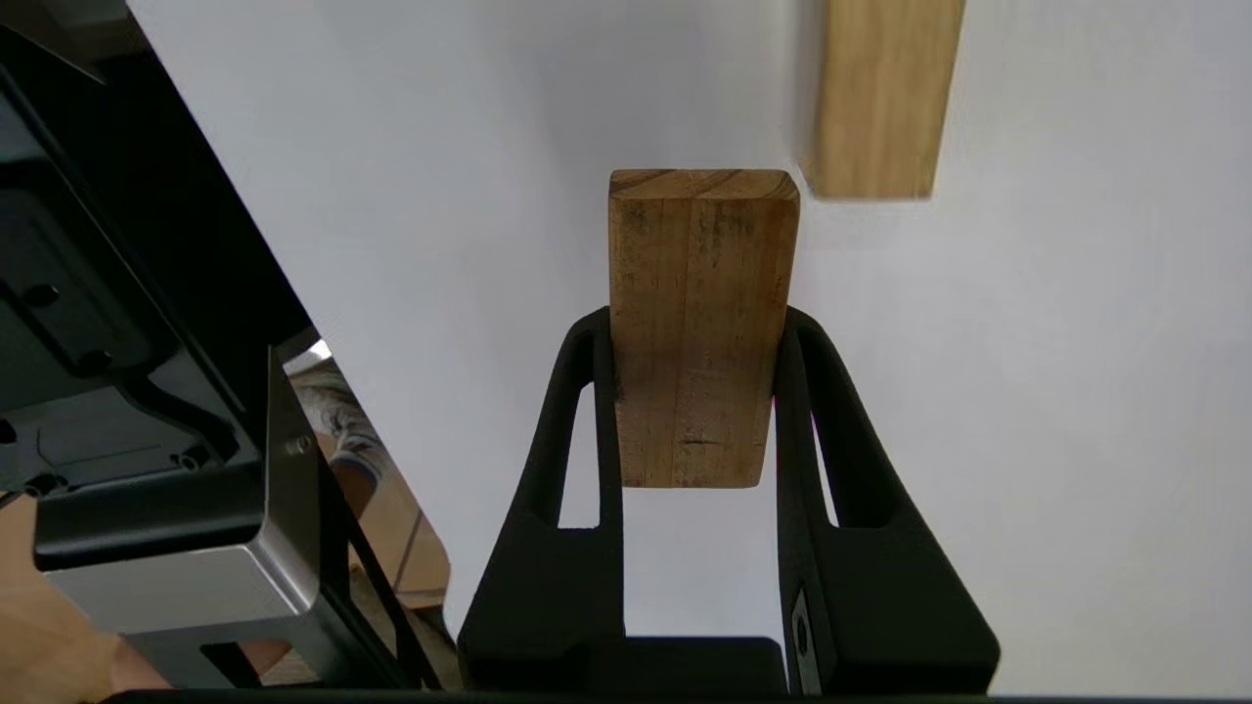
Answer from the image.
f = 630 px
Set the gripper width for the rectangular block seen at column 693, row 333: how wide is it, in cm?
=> I'd put it at 3.2 centimetres.
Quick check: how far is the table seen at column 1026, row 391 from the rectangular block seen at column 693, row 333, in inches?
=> ~7.9 inches
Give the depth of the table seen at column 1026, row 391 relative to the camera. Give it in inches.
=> It's about 10.0 inches away.
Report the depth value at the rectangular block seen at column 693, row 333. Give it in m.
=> Close to 0.119 metres.
